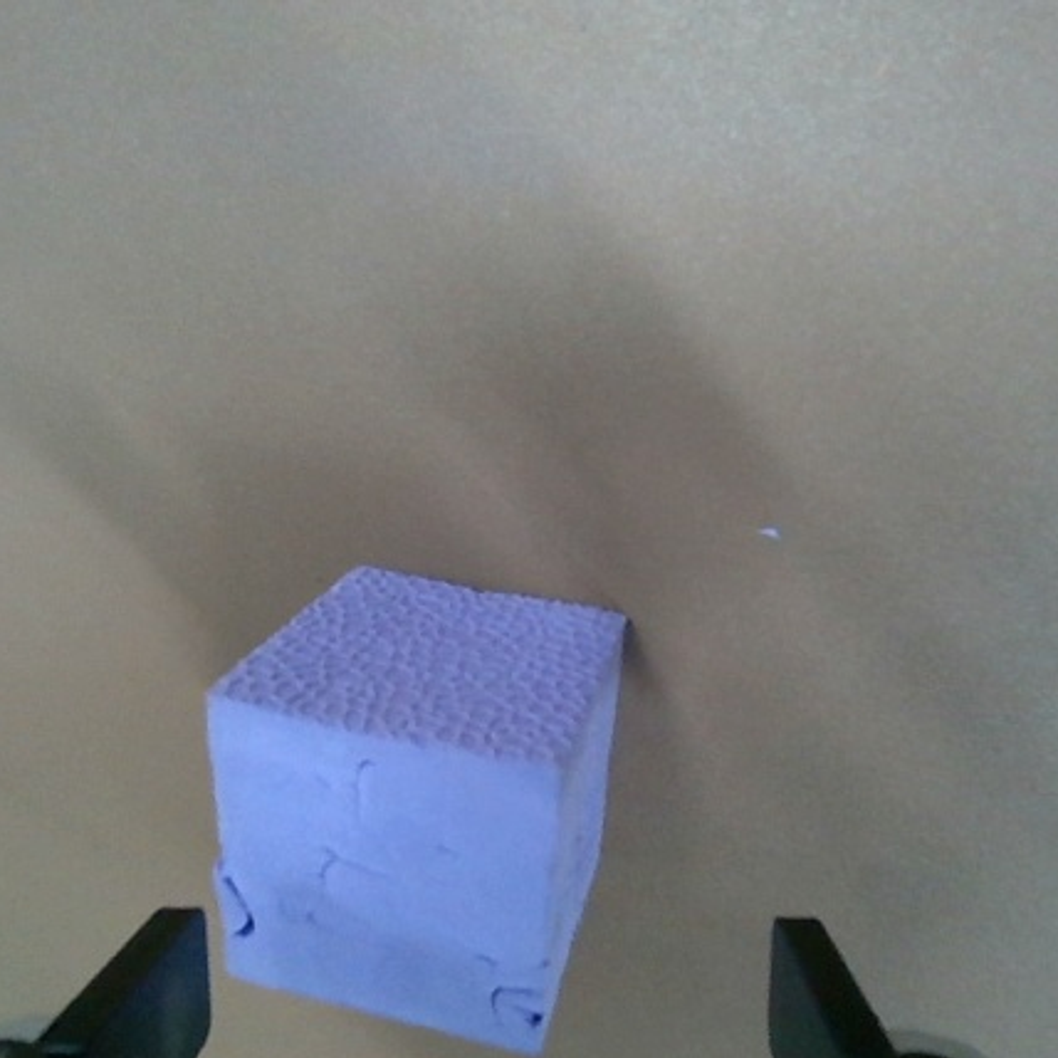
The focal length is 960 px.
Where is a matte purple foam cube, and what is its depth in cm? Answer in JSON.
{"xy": [409, 747], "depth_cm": 14.9}
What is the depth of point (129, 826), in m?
0.25
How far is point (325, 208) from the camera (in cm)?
17.6
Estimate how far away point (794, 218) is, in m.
0.16
